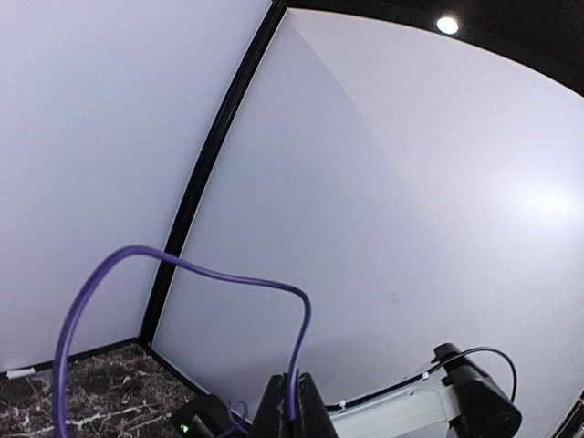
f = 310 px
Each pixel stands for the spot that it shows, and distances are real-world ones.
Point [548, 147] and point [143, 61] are 771 mm apart.
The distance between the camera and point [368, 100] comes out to 593 mm.
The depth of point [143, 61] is 463 mm.
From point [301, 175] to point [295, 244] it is 141 mm.
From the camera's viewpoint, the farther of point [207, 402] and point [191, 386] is point [191, 386].
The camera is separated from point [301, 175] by 639 mm.
